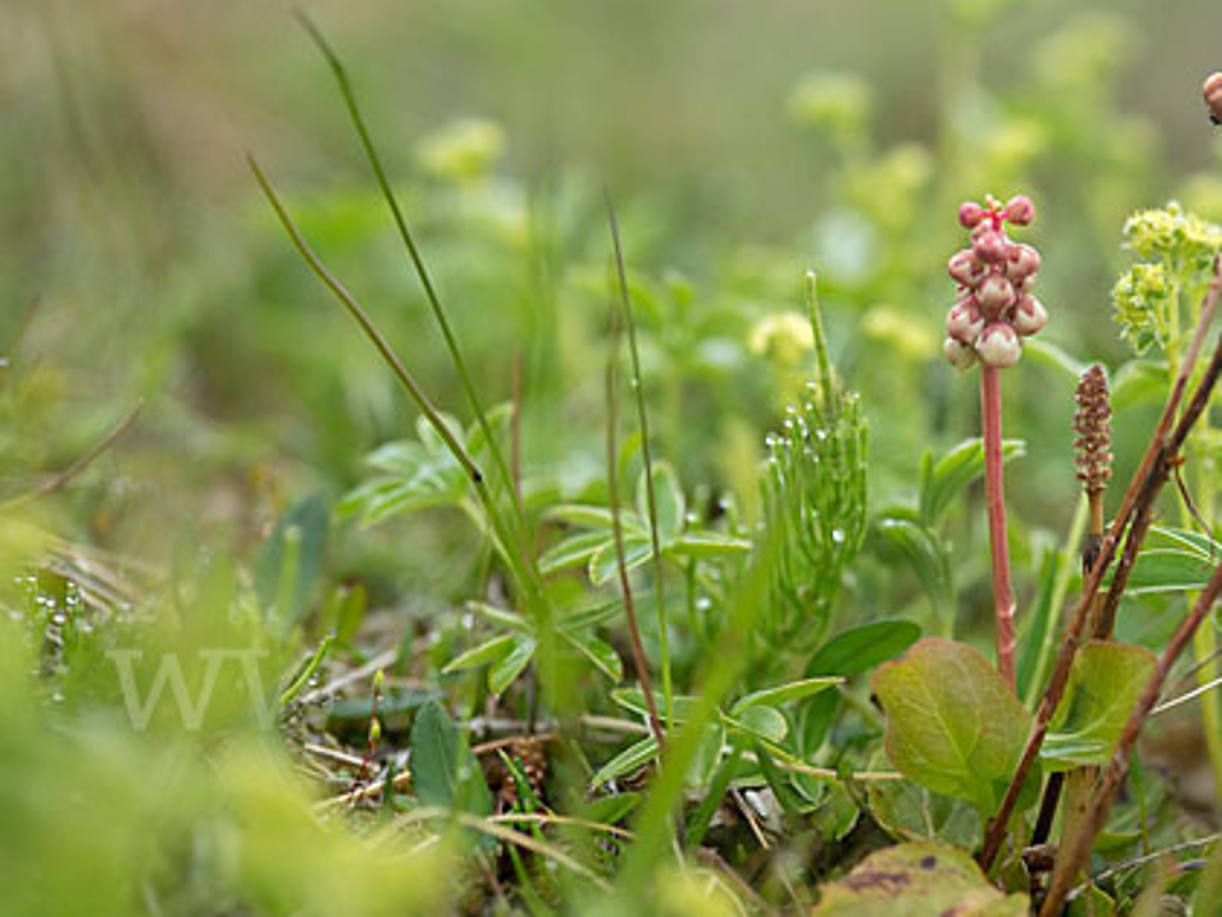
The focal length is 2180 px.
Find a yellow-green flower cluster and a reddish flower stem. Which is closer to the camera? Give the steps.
Yellow-green flower cluster: at (1162, 274), depth ≈ 29.9 cm
Reddish flower stem: at (1168, 660), depth ≈ 26.0 cm
Depths: 26.0 < 29.9
Closer: reddish flower stem
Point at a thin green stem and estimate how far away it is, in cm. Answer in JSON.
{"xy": [645, 439], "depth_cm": 29.4}
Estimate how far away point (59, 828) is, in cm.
23.1
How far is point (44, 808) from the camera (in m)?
0.234
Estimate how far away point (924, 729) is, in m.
0.283
